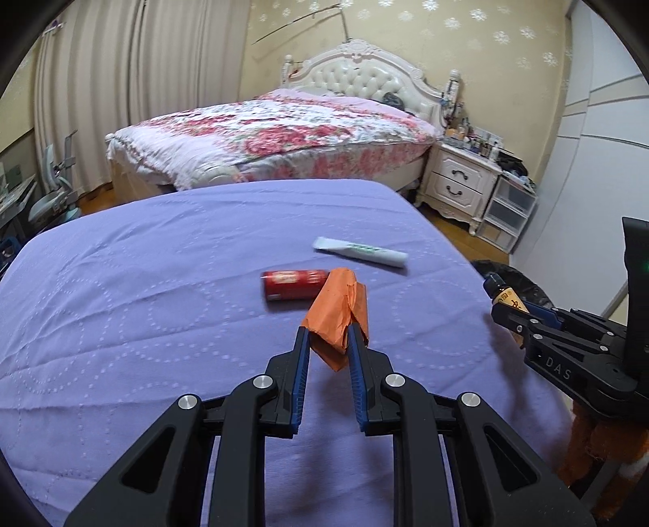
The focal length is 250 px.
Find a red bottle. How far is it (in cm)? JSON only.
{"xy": [292, 284], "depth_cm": 19.0}
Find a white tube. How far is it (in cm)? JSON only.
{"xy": [362, 251], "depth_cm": 24.5}
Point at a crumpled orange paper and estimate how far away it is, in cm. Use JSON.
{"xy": [338, 311], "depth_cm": 12.9}
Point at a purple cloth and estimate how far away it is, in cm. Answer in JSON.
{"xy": [163, 284], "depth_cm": 19.5}
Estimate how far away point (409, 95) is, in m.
1.640
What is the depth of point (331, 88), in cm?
195.9
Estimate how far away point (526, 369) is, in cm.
16.4
